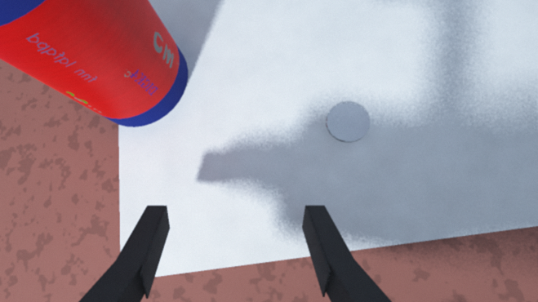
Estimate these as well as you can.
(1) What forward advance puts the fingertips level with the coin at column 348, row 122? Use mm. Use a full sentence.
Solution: The approach depth from the fingertips to the coin at column 348, row 122 is about 42 millimetres.
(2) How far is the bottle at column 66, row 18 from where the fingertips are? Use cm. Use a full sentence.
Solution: The gap between the jaw tips and the bottle at column 66, row 18 is about 9.8 centimetres.
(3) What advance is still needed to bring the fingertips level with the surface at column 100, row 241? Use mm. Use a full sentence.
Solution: Looking down the gripper's axis, the fingertips are behind the surface at column 100, row 241 by 22 millimetres.
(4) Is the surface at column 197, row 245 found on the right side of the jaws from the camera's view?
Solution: No
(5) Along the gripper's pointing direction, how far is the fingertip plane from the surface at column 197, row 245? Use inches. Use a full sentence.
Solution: Projected onto the approach axis, the distance from the fingertips to the surface at column 197, row 245 comes to 0.5 inches.
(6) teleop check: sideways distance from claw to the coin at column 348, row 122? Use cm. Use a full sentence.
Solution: Lining my fingers up with the coin at column 348, row 122 takes a sideways move of 6.1 centimetres right.
